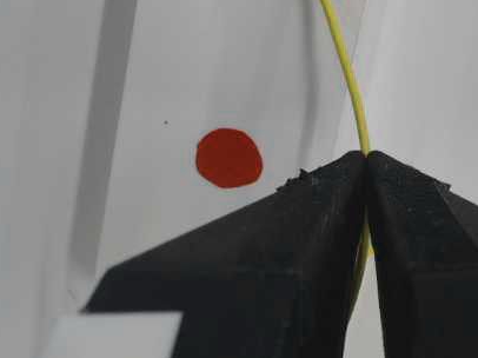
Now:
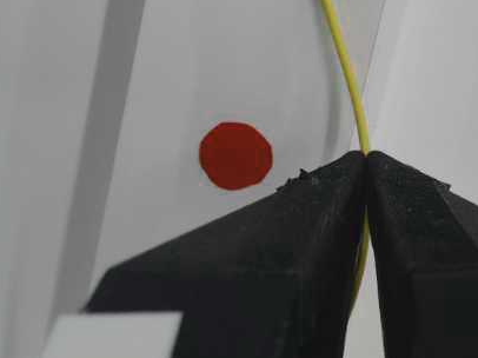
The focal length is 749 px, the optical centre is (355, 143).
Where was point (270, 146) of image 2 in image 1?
out of view
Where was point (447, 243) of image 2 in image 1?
on the gripper
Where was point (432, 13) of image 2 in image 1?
out of view
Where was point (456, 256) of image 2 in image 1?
on the gripper
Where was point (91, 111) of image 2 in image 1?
out of view
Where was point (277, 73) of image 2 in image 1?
out of view
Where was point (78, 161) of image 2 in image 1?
out of view
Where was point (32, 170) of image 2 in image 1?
out of view
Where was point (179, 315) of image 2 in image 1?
on the gripper
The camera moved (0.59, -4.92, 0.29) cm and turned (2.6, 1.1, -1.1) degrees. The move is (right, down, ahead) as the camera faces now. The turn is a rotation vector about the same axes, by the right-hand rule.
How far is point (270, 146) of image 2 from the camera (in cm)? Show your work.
Match in image 1: out of view, so can't triangulate
Depth ≈ 17.4 cm
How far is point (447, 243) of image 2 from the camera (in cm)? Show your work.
Match in image 1: it moves with the camera, so can't triangulate
Depth ≈ 9.1 cm
